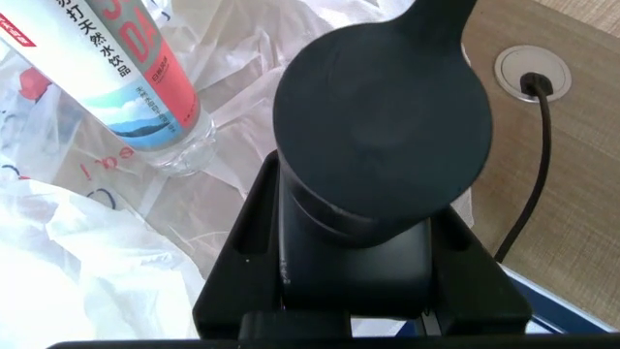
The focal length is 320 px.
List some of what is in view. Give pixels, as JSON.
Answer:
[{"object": "white shopping bag", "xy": [87, 262]}]

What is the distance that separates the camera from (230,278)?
0.075 m

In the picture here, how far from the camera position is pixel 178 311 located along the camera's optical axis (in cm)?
14.1

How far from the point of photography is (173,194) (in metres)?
0.233

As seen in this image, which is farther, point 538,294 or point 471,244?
point 538,294

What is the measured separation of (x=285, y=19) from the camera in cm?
26.4

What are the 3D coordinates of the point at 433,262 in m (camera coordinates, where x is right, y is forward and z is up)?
(0.033, 0.079, -0.023)

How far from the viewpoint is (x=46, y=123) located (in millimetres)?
217

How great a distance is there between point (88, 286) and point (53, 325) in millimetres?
26

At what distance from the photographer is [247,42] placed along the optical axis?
26.7cm

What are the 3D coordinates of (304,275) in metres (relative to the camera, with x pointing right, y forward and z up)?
(0.000, 0.073, -0.024)

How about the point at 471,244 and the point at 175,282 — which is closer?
the point at 471,244

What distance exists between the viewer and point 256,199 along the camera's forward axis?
0.097 meters

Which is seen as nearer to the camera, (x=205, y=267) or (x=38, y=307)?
(x=38, y=307)

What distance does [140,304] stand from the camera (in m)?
0.142

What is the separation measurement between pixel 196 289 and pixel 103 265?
4.2 cm

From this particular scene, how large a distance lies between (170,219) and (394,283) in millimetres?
193

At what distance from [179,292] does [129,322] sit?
0.084ft
